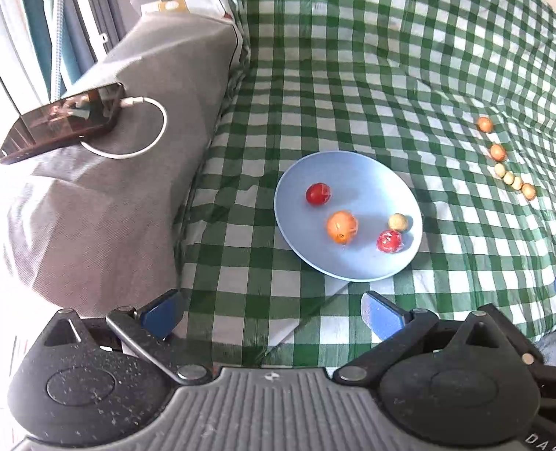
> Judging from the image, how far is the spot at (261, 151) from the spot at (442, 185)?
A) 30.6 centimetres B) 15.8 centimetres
A
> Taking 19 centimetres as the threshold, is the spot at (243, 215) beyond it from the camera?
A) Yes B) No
A
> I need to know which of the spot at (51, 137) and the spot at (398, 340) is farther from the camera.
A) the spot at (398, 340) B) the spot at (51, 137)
B
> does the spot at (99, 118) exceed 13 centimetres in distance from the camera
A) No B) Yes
B
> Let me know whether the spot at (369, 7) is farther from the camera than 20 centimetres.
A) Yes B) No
A
